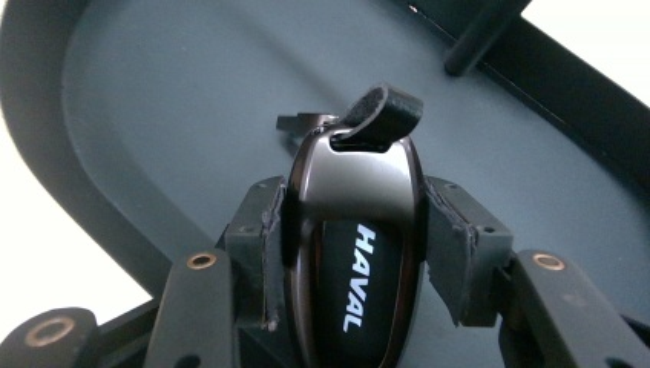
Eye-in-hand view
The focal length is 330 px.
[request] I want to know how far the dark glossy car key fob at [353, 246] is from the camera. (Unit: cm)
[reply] 8.5 cm
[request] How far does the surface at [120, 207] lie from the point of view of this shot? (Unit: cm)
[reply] 14.0 cm
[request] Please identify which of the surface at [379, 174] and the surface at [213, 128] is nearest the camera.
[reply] The surface at [379, 174]
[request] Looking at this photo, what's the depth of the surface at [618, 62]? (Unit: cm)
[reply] 14.7 cm
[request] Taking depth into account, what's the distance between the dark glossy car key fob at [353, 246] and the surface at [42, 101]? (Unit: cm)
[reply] 14.4 cm
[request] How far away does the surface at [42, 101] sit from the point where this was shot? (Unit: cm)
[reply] 13.7 cm
